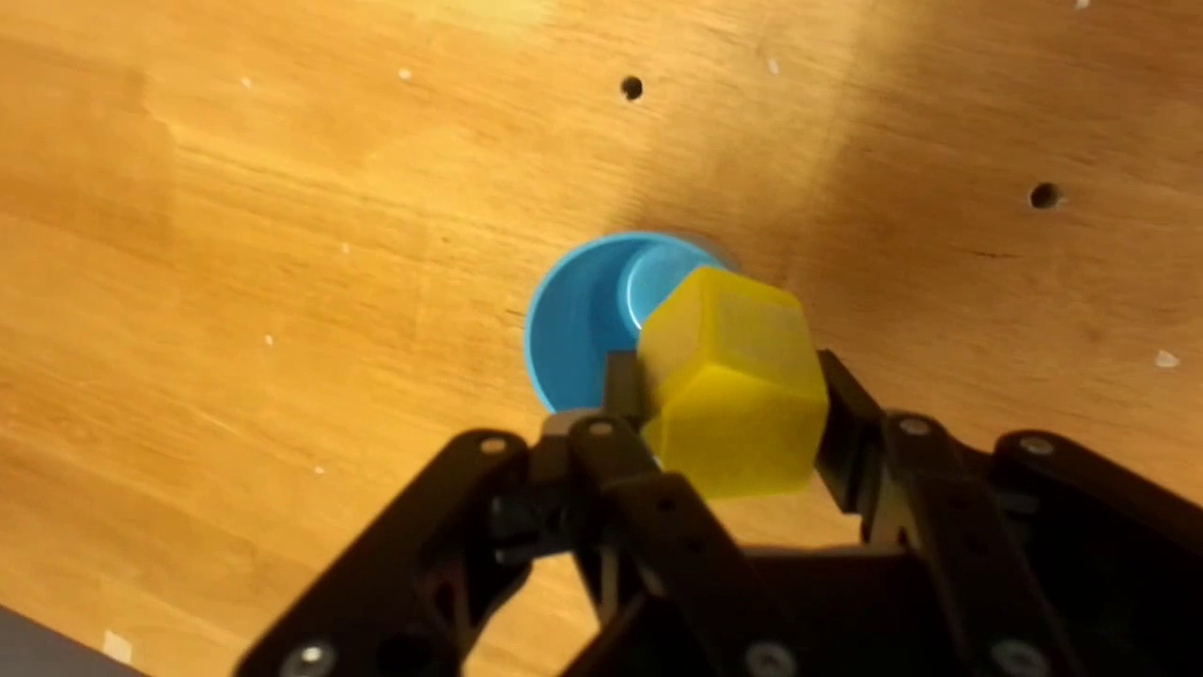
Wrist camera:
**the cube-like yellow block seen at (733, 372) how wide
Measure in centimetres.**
I'd estimate 4 cm.

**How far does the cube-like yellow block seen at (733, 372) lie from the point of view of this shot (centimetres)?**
Depth: 14 cm.

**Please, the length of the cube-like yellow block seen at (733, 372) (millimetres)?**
around 53 mm

